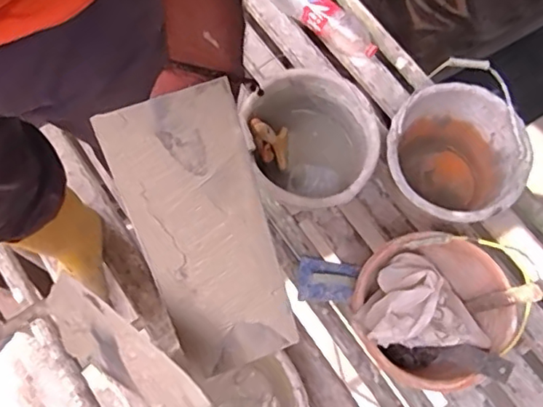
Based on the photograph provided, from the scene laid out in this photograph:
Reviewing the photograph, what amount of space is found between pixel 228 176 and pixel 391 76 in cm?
103.6

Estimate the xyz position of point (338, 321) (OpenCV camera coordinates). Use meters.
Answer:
(0.139, 0.248, 1.182)

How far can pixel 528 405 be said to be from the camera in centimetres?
111.8

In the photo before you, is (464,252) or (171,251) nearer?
(171,251)

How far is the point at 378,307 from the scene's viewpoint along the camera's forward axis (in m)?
0.955

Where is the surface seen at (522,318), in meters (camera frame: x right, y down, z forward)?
(0.429, 0.198, 0.966)

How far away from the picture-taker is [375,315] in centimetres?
95.1

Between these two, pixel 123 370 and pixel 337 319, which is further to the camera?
pixel 337 319

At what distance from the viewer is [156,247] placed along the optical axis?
43.4 cm

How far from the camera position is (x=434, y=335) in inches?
37.94

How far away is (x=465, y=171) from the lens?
129.1 centimetres

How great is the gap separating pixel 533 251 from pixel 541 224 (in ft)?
0.210

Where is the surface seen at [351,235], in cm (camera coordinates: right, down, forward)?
(17.6, 7.1, 124.4)

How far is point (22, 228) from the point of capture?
0.820m

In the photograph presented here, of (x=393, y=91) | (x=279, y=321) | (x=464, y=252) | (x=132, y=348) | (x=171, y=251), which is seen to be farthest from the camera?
(x=393, y=91)

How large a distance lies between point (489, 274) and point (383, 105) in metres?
0.512

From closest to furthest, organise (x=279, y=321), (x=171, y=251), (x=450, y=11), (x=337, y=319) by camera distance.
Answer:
1. (x=171, y=251)
2. (x=279, y=321)
3. (x=337, y=319)
4. (x=450, y=11)

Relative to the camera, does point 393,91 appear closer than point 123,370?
No

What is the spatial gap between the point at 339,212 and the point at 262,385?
1.345 feet

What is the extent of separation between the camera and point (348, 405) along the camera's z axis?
1.119 meters

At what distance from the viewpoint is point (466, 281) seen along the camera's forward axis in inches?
42.99

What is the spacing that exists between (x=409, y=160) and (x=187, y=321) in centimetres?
88.5

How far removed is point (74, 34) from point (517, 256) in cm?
105.5
